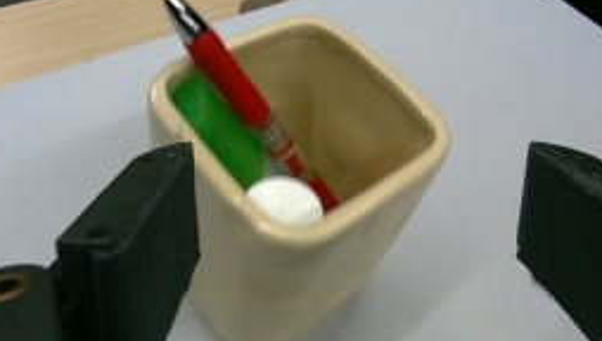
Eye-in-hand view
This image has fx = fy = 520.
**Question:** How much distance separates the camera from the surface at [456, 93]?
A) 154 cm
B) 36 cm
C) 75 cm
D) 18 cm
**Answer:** B) 36 cm

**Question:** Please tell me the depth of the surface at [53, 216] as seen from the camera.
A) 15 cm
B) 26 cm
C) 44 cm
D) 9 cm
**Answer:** B) 26 cm

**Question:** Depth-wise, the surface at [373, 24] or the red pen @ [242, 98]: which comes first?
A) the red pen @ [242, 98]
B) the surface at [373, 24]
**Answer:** A) the red pen @ [242, 98]

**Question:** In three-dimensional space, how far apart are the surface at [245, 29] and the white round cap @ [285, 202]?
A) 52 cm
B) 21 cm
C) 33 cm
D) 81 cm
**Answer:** B) 21 cm

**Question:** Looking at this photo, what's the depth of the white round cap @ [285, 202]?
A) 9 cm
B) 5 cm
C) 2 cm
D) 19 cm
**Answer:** D) 19 cm

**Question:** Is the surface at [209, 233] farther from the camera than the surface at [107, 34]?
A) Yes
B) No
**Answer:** B) No

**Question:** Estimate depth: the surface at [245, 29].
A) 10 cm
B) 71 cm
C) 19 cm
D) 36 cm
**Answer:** D) 36 cm

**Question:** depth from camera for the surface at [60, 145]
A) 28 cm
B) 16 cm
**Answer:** A) 28 cm

